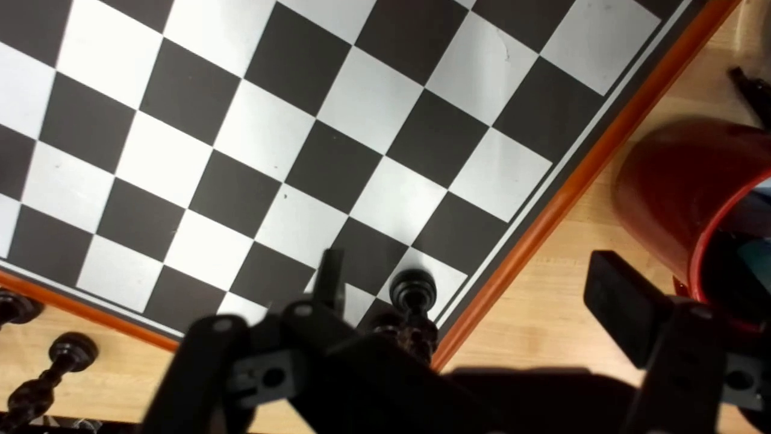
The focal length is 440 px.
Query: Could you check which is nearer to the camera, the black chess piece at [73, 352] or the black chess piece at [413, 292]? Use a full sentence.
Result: The black chess piece at [73, 352] and the black chess piece at [413, 292] differ in depth, and the closer of them is the black chess piece at [413, 292].
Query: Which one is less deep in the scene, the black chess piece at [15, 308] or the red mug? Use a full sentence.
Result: Looking at the black chess piece at [15, 308] and the red mug, the camera sits closer to the red mug.
